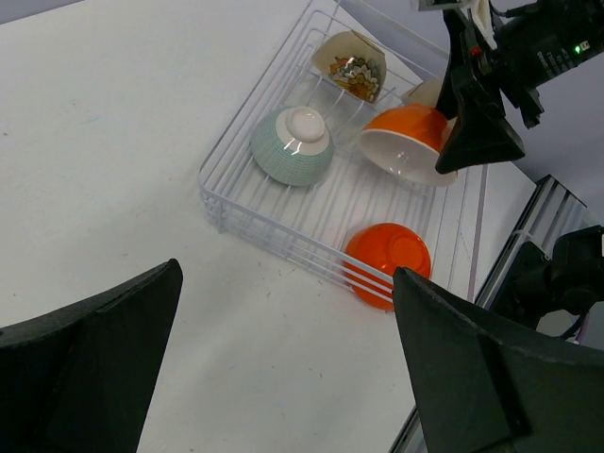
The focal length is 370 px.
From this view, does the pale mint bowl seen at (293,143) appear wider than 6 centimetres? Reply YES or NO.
YES.
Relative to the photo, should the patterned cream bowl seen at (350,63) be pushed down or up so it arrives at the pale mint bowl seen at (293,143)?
Down.
